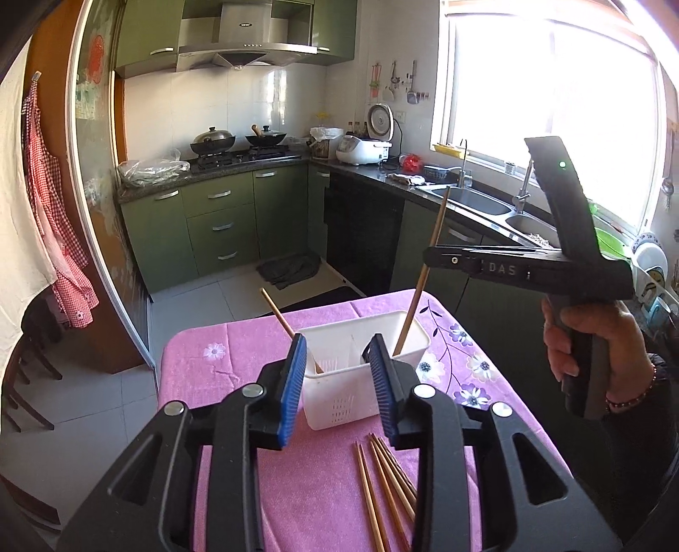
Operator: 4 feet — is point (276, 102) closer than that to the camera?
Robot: No.
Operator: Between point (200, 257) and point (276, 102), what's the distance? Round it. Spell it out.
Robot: Five feet.
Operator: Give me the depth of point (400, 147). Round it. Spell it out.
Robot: Five feet.
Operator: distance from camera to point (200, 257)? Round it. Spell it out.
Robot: Five feet.
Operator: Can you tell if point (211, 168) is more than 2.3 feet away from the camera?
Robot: Yes.
